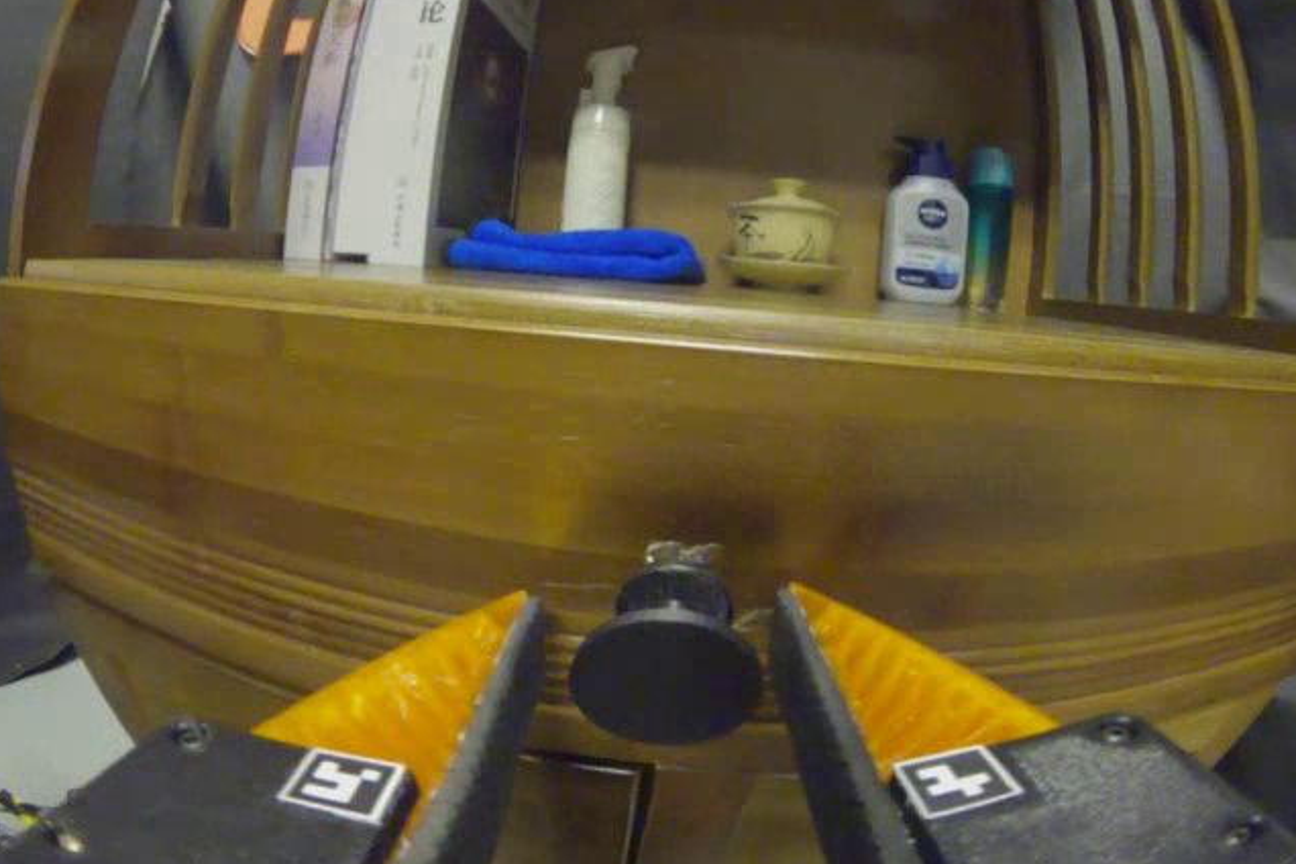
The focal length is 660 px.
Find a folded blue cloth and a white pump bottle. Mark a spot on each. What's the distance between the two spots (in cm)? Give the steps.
Folded blue cloth: at (577, 255), depth: about 34.8 cm
White pump bottle: at (924, 227), depth: about 44.6 cm
Offset in the image plane: about 24.0 cm
Depth offset = 44.6 - 34.8 = 9.8 cm
Distance = sqrt(offset in the image plane^2 + depth offset^2) = sqrt(24.0^2 + 9.8^2) = 25.9 cm
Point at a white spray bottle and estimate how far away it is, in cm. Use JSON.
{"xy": [600, 147], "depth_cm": 44.7}
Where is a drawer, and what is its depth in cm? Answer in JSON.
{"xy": [685, 486], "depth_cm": 14.2}
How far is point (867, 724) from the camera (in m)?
0.081
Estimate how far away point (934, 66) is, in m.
0.463
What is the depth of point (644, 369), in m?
0.142
